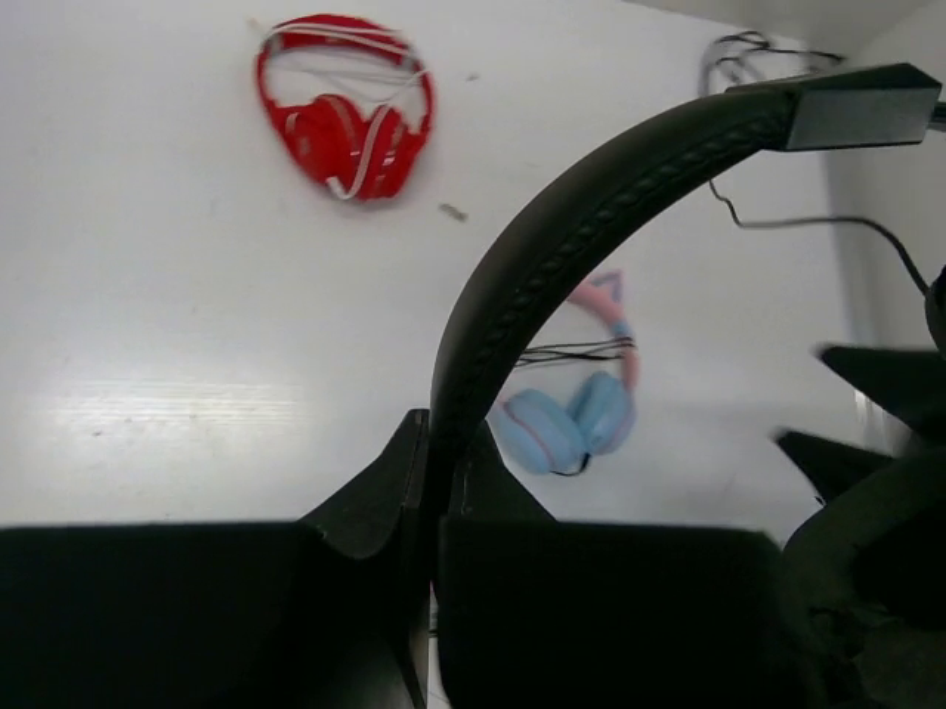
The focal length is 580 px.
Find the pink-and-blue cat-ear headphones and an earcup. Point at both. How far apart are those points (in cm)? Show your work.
Pink-and-blue cat-ear headphones: at (547, 436), depth ≈ 54.1 cm
Earcup: at (602, 409), depth ≈ 56.1 cm
Difference across the image ≈ 6.0 cm
Depth difference = 56.1 − 54.1 = 2.0 cm
Total distance = √(difference across the image² + depth difference²) = √(6.0² + 2.0²) = 6.3 cm
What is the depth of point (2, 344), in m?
0.479
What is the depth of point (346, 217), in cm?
58.8
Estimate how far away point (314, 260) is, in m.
0.572
